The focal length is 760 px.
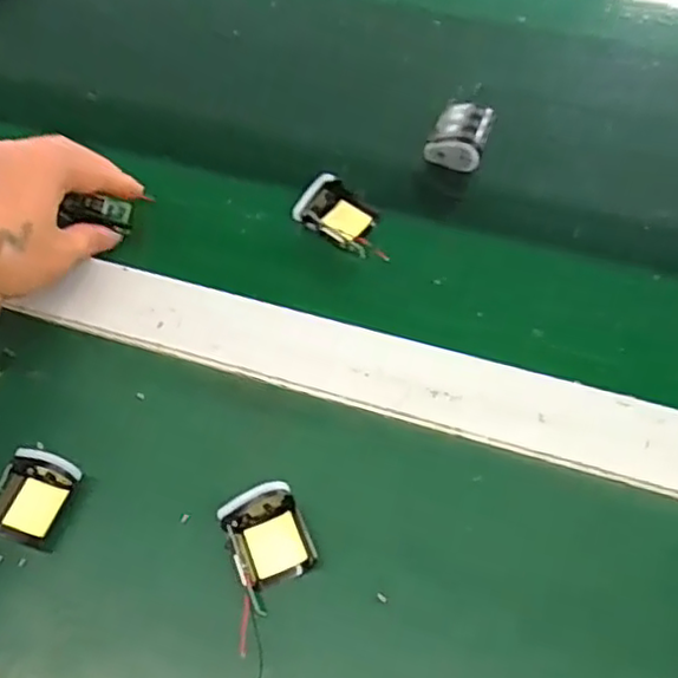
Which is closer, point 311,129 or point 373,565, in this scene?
point 373,565

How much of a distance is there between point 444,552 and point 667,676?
0.108 metres

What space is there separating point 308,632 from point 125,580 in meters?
0.090

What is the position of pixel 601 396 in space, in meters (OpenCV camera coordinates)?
(0.140, 0.031, 0.405)

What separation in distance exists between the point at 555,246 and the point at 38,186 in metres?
0.301

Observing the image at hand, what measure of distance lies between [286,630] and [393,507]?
7.7 cm

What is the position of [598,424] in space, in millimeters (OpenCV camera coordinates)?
(134, 44, 394)

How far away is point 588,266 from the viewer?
1.517 ft

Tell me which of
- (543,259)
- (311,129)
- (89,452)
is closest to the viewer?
(89,452)

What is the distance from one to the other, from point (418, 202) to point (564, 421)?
0.176 m

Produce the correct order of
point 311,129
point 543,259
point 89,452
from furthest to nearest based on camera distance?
point 311,129
point 543,259
point 89,452

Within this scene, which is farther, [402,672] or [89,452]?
[89,452]

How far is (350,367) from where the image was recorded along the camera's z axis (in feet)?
1.366

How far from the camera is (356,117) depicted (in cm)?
57.0

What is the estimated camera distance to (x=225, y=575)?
0.354 metres

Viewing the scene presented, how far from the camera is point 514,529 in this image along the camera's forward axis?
36.5 cm

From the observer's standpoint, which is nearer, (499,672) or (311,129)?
(499,672)

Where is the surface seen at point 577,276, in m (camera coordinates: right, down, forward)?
(0.143, -0.037, 0.458)

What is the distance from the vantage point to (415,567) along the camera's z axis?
1.166 ft

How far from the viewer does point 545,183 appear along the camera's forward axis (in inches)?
19.64

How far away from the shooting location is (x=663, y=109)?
543 millimetres

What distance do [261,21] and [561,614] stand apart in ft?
1.542

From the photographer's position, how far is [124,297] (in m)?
0.436
